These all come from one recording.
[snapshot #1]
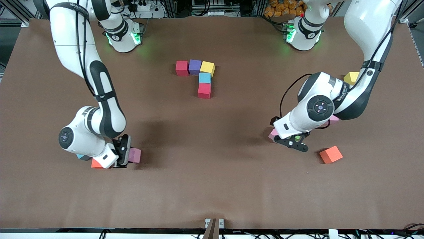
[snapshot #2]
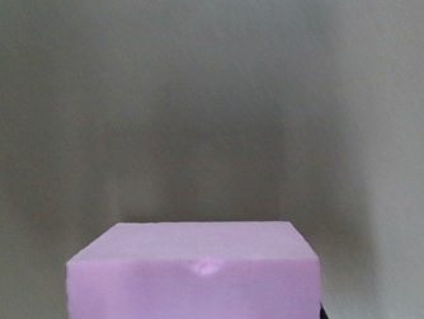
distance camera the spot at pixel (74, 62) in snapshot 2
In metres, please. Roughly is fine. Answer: 0.21 metres.
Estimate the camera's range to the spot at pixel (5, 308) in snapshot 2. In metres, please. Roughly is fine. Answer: 0.20 metres.
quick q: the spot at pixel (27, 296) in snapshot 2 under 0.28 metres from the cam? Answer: Yes.
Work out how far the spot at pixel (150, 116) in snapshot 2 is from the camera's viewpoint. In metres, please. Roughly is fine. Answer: 0.20 metres.
